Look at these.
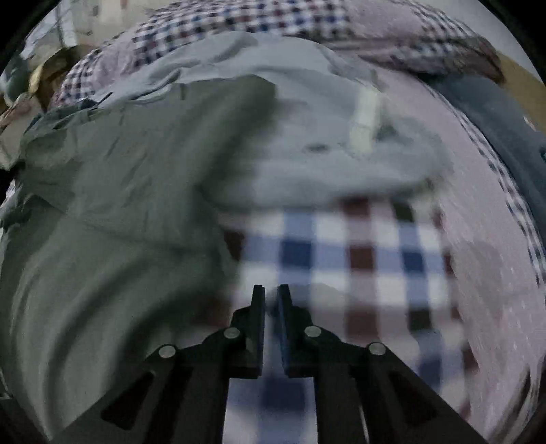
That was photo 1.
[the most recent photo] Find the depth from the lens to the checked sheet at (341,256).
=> 0.145 m
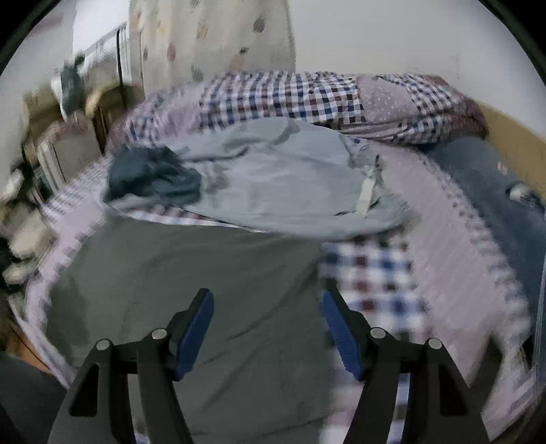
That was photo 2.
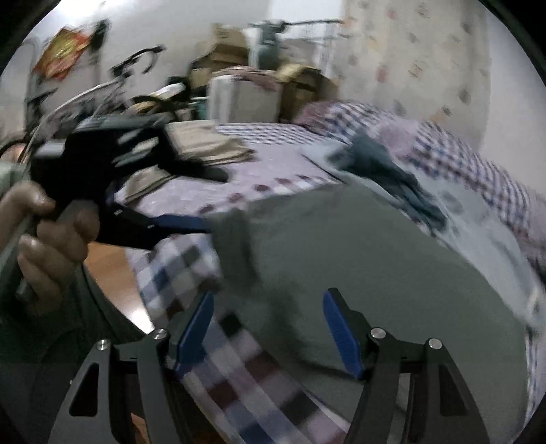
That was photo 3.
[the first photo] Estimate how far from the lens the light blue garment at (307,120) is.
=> 0.188 m
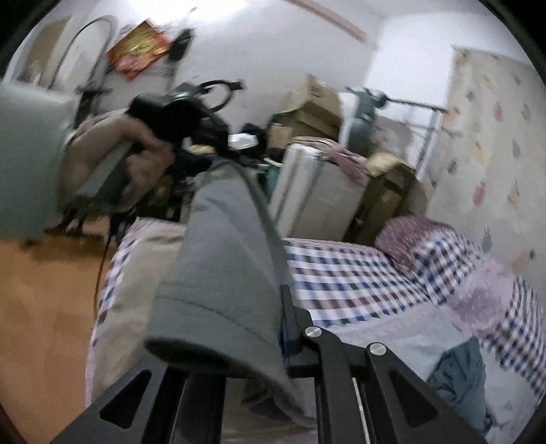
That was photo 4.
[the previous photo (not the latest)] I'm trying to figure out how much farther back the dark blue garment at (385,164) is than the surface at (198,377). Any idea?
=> 0.241 m
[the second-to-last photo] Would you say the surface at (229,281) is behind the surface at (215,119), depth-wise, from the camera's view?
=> no
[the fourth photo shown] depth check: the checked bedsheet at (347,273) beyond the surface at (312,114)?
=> no
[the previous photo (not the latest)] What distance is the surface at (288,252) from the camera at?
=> 0.211 m
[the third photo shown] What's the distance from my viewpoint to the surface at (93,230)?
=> 0.113 m
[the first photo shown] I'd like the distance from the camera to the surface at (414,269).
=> 0.136 m
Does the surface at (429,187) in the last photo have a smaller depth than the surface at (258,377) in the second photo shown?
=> no
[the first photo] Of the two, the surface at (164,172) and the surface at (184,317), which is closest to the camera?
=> the surface at (184,317)
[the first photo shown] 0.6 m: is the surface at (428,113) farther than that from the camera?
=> no
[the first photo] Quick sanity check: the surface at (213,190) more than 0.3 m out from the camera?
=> no
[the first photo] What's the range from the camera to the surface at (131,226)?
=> 0.130 m
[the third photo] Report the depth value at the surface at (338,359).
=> 0.134 m
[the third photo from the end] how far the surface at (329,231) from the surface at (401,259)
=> 0.141 m
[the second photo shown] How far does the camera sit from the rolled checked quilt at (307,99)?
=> 0.650 m
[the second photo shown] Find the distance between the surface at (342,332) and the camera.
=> 0.080 m
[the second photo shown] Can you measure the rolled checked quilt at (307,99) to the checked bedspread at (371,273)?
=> 0.669 m
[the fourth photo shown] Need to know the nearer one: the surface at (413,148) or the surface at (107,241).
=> the surface at (107,241)
